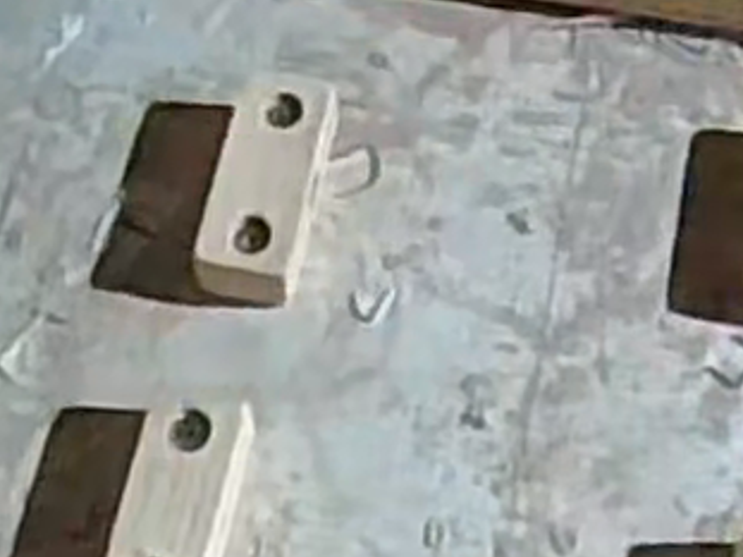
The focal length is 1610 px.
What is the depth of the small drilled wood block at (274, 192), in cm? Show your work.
Edges: (300, 80), (241, 305)
Actual size ≈ 5.5 cm
Apparent size = √((300 - 241)² + (305 - 80)²) = 233 px
Distance = focal length · actual size / apparent size = 1610 · 5.5 / 233 = 38.0 cm
